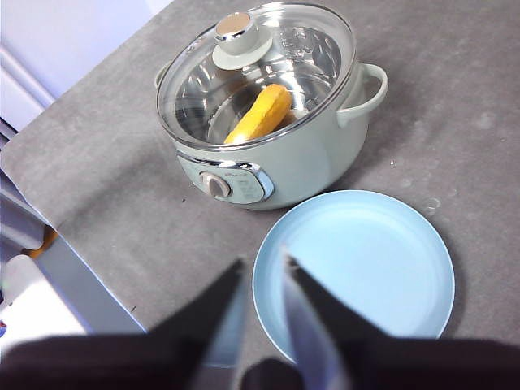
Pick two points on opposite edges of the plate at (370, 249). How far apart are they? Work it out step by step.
Real size ≈ 19.8 cm
Edges: (253, 285), (449, 254)
Apparent size = sqrt((449 - 253)^2 + (285 - 254)^2) = 198 px
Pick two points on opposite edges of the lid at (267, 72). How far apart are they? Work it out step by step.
Real size ≈ 23.4 cm
Edges: (158, 105), (354, 46)
Apparent size = sqrt((354 - 158)^2 + (105 - 46)^2) = 205 px
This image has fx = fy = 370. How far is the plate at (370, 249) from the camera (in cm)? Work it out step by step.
Depth = focal length * real size / apparent size = 370 * 19.8 / 198 = 37.0 cm
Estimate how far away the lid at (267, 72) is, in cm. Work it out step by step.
Depth = focal length * real size / apparent size = 370 * 23.4 / 205 = 42.2 cm
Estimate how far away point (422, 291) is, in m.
0.358
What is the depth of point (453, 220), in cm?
39.4
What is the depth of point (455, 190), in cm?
41.2
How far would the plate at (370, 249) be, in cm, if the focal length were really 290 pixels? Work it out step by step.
Depth = focal length * real size / apparent size = 290 * 19.8 / 198 = 29.0 cm
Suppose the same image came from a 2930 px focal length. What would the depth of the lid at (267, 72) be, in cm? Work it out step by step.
Depth = focal length * real size / apparent size = 2930 * 23.4 / 205 = 334.4 cm
